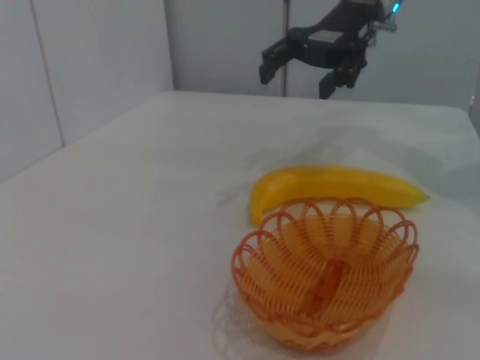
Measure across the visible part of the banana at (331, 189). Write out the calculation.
Actual span: about 16.6 cm
Edges: (251, 198), (406, 181)
Span in the image = sqrt((406 - 251)^2 + (198 - 181)^2) = 156 px
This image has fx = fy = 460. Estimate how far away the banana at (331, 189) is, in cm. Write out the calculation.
Distance from the camera = focal length * actual span / span in the image = 460 * 16.6 / 156 = 48.9 cm
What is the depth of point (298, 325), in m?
0.286
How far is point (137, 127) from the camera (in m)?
0.752
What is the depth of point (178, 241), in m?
0.445
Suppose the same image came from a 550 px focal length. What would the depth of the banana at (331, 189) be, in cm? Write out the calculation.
Distance from the camera = focal length * actual span / span in the image = 550 * 16.6 / 156 = 58.5 cm
